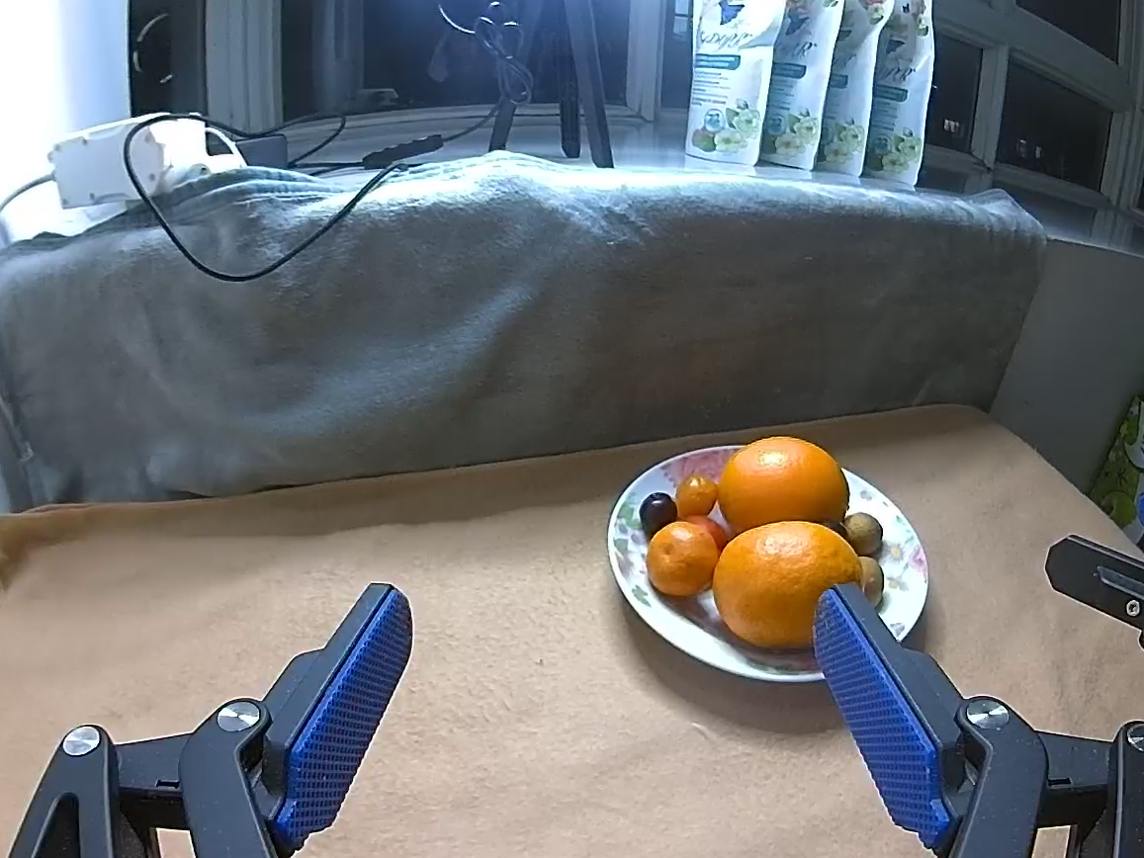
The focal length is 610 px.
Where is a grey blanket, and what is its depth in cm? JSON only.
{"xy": [495, 307], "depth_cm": 32.8}
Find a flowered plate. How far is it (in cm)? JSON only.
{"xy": [687, 620], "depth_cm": 28.9}
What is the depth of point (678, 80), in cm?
101.2
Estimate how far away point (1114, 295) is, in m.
0.49
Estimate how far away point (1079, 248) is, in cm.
43.8
